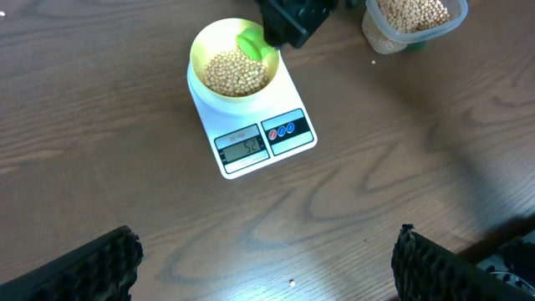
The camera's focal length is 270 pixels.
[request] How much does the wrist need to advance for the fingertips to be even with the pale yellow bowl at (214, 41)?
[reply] 33.7 cm or so.
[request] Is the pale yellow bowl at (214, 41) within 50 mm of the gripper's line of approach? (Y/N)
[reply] N.
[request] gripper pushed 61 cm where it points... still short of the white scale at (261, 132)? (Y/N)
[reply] N.
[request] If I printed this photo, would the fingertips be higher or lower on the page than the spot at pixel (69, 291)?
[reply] The fingertips are higher in the photo.
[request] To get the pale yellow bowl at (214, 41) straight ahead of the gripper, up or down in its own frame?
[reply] The gripper should go up.
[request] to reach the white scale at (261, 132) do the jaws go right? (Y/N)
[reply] N.
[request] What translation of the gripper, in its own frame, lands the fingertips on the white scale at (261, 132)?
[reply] The gripper should go 1.3 cm left, 8.0 cm down and 30.1 cm forward.
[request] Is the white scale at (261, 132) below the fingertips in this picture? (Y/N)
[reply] N.
